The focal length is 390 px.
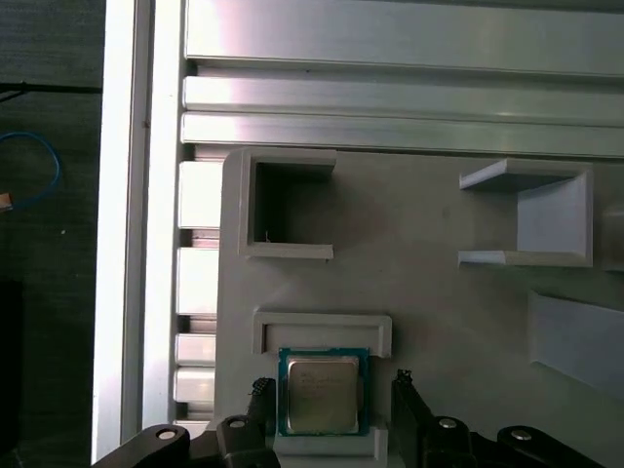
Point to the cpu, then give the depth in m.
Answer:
(322, 395), 0.158 m

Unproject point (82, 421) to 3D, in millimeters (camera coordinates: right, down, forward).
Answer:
(-608, 486, 1017)

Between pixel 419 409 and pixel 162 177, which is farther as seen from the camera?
pixel 162 177

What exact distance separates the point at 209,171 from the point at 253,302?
6.4 cm

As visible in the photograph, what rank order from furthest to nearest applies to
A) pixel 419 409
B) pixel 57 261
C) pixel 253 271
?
pixel 57 261 > pixel 253 271 > pixel 419 409

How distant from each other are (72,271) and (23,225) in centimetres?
18.5

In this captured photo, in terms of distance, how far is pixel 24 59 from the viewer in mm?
1045

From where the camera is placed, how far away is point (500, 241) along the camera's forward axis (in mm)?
177

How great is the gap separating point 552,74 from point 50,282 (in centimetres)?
118.7

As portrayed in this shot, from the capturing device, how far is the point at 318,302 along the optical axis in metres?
0.174

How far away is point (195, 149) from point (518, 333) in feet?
0.569

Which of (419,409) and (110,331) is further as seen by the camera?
(110,331)

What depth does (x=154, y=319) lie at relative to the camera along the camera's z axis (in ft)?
0.587

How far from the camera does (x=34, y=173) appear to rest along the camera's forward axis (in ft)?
3.415

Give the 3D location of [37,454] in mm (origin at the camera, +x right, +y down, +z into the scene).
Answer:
(-725, 573, 1016)

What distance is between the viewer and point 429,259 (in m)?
0.175

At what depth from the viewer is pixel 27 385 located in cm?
101.6

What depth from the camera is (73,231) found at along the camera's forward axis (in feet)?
3.384
